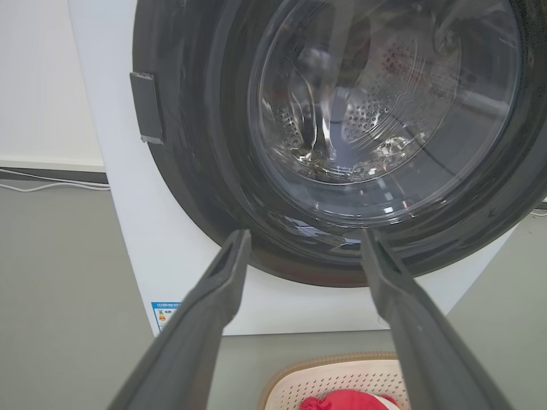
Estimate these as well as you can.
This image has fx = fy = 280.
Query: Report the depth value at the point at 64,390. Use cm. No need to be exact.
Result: ~47 cm
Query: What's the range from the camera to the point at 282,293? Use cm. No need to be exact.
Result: ~45 cm
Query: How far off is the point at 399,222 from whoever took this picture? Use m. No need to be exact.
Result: ~0.36 m
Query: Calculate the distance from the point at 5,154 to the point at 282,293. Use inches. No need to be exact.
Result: ~45 in
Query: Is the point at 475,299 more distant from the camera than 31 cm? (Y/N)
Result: Y
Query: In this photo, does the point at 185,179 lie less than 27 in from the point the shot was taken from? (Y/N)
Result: Y
